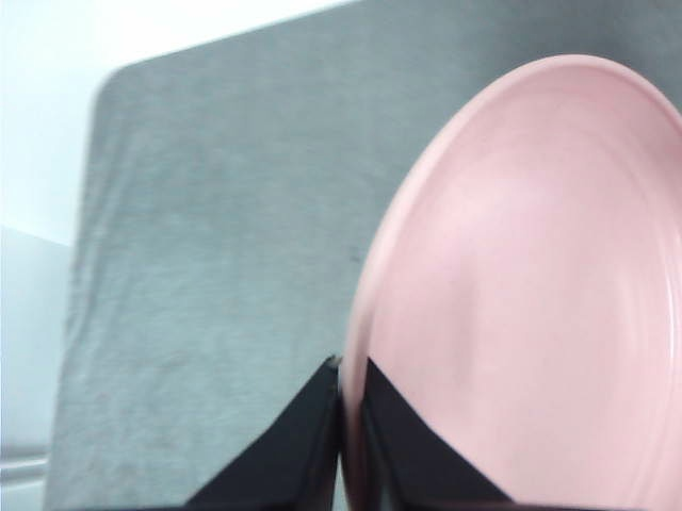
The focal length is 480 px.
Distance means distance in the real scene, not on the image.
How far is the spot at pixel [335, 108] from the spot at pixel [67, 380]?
16.5 in

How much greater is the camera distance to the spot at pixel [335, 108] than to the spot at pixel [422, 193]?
13.8 in

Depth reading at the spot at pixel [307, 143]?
19.9 in

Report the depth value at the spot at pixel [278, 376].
17.8 in

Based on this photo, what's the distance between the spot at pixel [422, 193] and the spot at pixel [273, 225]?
14.0 in

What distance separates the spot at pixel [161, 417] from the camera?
19.1 in

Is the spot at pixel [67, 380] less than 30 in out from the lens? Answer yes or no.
yes

